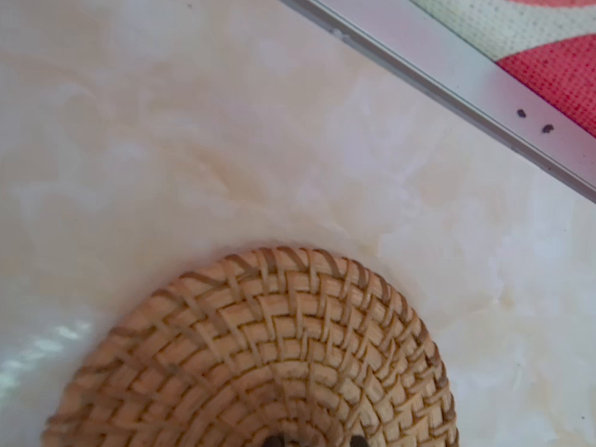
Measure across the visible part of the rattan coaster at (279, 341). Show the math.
Actual span ≈ 10.3 cm
Edge pixels: (49, 420), (454, 416)
Span in pixels = √((454 − 49)² + (420 − 416)²) = 405 px
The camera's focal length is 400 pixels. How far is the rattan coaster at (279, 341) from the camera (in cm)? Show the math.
Distance = focal length × actual span / span in pixels = 400 × 10.3 / 405 = 10.2 cm
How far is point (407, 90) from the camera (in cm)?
12.2
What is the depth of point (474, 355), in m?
0.129
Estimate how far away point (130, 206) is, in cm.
9.2
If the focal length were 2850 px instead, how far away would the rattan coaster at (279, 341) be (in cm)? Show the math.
Distance = focal length × actual span / span in pixels = 2850 × 10.3 / 405 = 72.5 cm
